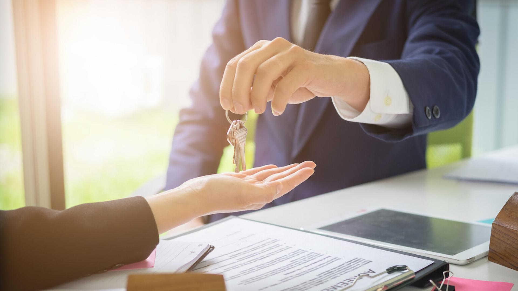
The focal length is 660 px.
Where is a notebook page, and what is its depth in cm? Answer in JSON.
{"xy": [162, 265], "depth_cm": 69.2}
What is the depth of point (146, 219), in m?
0.675
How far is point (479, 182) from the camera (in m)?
1.254
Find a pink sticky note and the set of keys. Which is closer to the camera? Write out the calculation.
Pink sticky note: pixel (140, 263), depth ≈ 69.7 cm
Set of keys: pixel (238, 141), depth ≈ 83.7 cm
Depths: 69.7 < 83.7
Closer: pink sticky note
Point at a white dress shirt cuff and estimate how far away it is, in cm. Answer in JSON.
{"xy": [380, 98], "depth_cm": 94.9}
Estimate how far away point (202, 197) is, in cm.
70.4
